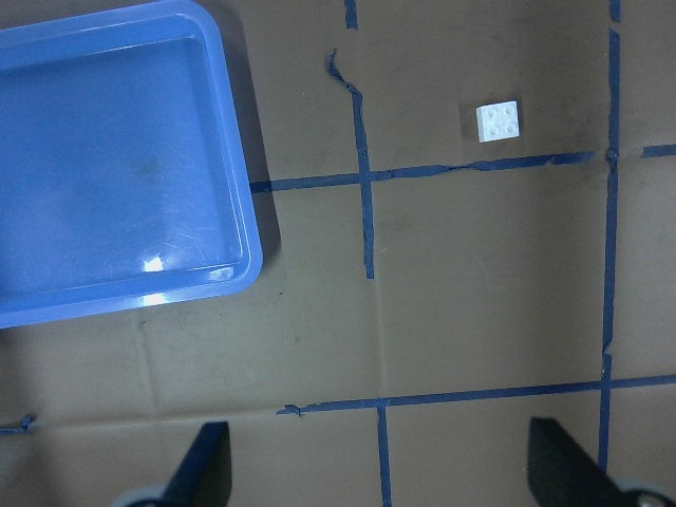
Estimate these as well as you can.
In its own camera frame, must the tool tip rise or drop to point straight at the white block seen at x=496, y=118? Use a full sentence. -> For the jaws to point directly at the white block seen at x=496, y=118, the camera frame direction is up.
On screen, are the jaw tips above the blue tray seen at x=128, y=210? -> No.
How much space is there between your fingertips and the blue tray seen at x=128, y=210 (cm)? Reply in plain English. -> Straight-line range from the fingertips to the blue tray seen at x=128, y=210: 40.6 centimetres.
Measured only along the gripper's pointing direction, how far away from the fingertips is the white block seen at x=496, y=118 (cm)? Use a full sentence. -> Measured along the approach axis, the fingertips are short of the white block seen at x=496, y=118 by 30.2 centimetres.
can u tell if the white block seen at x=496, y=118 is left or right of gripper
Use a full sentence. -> Horizontally, the white block seen at x=496, y=118 is offset from the gripper to the right.
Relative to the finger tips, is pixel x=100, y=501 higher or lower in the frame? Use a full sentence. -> In the frame, pixel x=100, y=501 appears lower than the finger tips.
